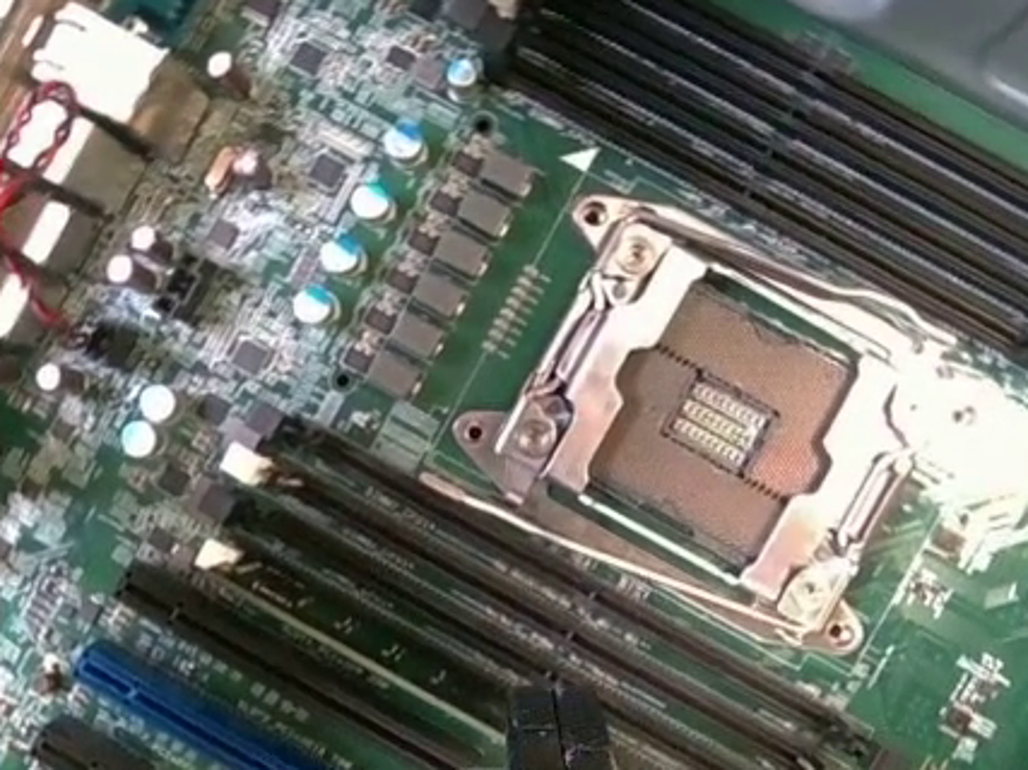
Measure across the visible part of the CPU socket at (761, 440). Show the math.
Actual span ≈ 8.2 cm
Edges: (548, 351), (894, 496)
Span in pixels = √((894 - 548)² + (496 - 351)²) = 375 px
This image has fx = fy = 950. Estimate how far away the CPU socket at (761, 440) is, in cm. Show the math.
Depth = focal length · actual span / span in pixels = 950 · 8.2 / 375 = 20.8 cm
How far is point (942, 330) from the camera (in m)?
0.21
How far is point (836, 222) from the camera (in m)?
0.21
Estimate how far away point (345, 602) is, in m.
0.21
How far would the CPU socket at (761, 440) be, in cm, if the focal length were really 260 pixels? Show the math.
Depth = focal length · actual span / span in pixels = 260 · 8.2 / 375 = 5.7 cm
